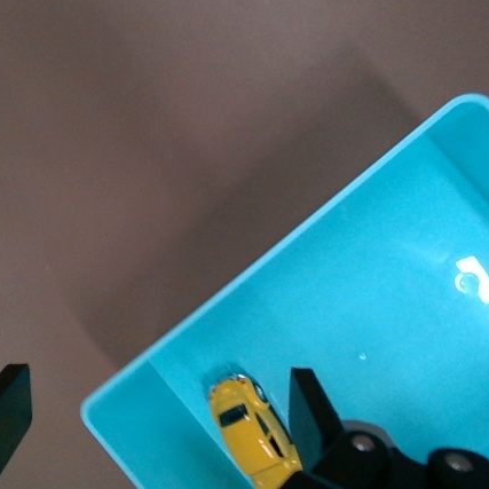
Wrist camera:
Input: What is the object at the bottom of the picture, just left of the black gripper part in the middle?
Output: A yellow toy car
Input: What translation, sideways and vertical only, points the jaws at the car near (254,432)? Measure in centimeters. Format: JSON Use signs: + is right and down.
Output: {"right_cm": 6.1, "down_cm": 12.9}
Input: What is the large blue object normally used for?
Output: Holding or storing things
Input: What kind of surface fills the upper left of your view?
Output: A plain, smooth brown surface
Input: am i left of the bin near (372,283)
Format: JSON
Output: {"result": true}
